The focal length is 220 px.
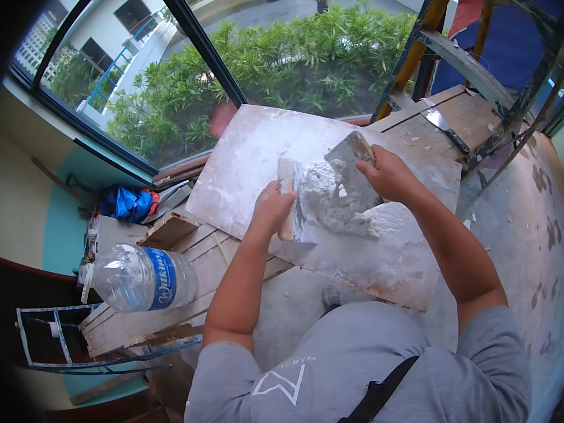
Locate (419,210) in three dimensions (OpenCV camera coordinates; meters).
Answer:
(0.216, -0.002, 0.292)

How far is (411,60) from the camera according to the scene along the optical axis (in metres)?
0.494

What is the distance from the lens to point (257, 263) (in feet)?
1.276

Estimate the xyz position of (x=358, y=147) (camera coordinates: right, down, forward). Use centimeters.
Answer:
(14.0, -12.1, 37.4)

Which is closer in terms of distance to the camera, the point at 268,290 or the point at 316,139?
the point at 316,139

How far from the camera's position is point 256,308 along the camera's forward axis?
385mm

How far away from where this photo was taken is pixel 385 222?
0.482 metres

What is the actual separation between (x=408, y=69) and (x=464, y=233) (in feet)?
2.066

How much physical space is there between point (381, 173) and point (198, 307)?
57.7cm

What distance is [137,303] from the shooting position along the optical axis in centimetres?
35.6

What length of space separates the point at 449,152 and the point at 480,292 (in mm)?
435

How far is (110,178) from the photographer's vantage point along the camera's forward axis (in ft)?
5.126

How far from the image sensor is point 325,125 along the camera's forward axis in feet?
1.958

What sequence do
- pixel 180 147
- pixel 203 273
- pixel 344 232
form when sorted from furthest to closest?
pixel 180 147, pixel 203 273, pixel 344 232

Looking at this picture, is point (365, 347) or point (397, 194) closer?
point (365, 347)

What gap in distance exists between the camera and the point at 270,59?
5.204ft

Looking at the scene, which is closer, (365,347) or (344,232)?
(365,347)

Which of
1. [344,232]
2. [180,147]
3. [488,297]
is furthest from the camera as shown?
[180,147]

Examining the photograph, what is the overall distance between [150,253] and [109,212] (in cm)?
188.7

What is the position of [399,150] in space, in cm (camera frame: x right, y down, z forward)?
(32.1, -17.1, 52.0)

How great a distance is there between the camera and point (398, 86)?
62.8 centimetres

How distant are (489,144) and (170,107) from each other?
218.2 centimetres

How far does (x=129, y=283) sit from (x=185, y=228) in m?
0.308
